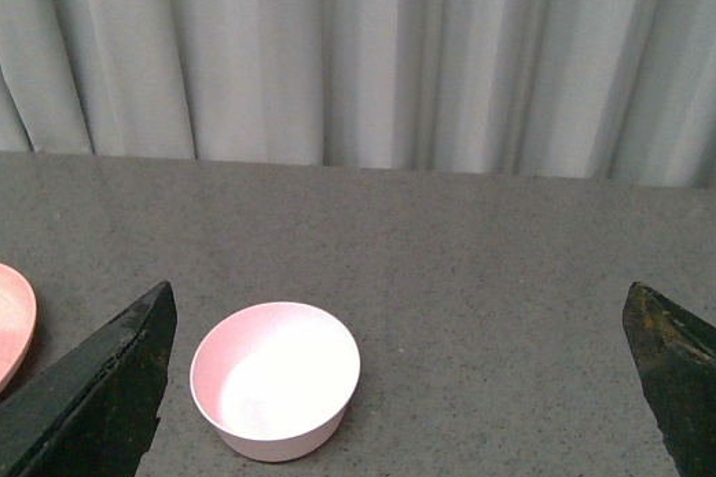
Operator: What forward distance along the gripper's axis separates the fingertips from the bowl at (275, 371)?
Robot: Around 22.8 centimeters.
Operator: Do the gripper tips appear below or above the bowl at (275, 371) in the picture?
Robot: Above.
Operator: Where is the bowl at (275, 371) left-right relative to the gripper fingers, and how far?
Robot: Left 6.5 centimeters.
